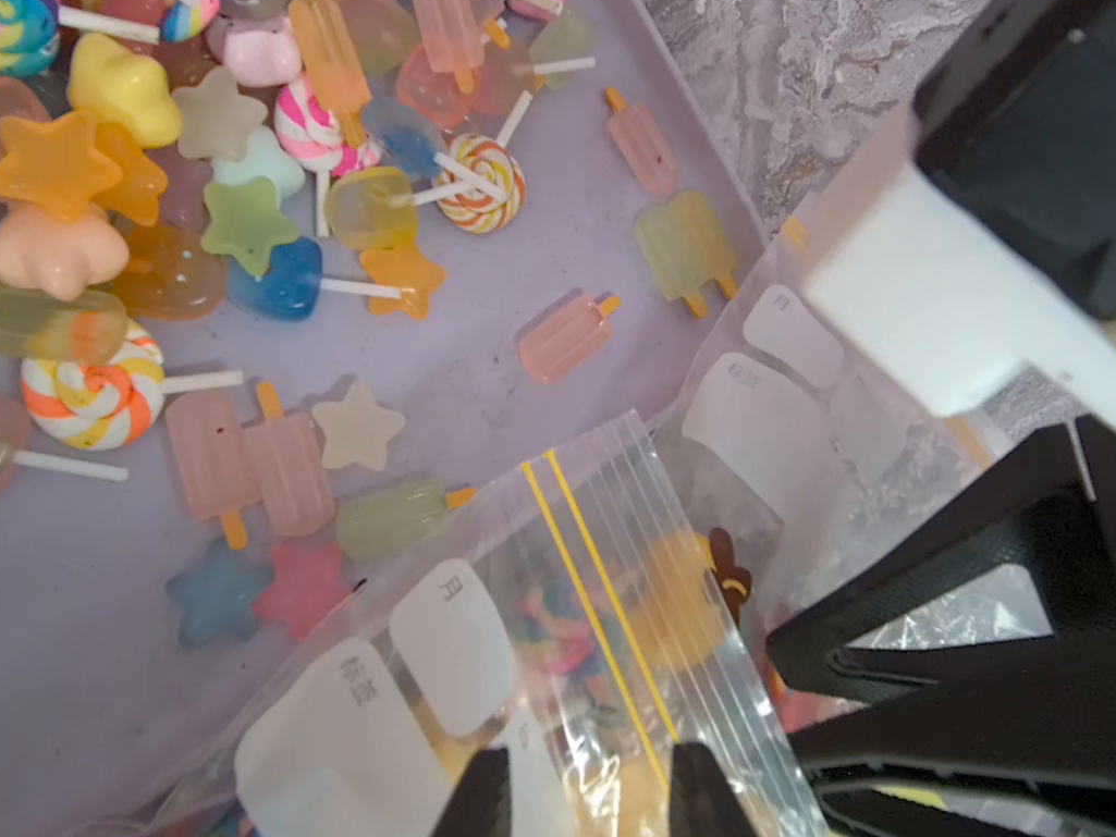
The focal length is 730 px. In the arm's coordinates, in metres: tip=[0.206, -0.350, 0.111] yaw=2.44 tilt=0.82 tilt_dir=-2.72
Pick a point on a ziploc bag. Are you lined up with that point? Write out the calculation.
Ziploc bag: at (540, 636)
Going straight down, the gripper lands at: (491, 715)
Error right in the picture: about 0.010 m
Error up in the picture: about 0.013 m
Picture right, in the arm's axes = (cos(yaw), sin(yaw)) = (cos(2.44), sin(2.44)) = (-0.764, 0.645)
Picture up, in the arm's axes = (-sin(yaw), cos(yaw)) = (-0.645, -0.764)
Move = error right * picture right + error up * picture up = 0.010 * (-0.764, 0.645) + 0.013 * (-0.645, -0.764) = (-0.016, -0.003) m
Goal = tip + move = (0.206, -0.350) + (-0.016, -0.003) = (0.190, -0.353) m
Length of the move = sqrt((-0.016)^2 + (-0.003)^2) = 0.016 m
Lined up (within 0.02 m)? 0.016 < 0.02, so yes
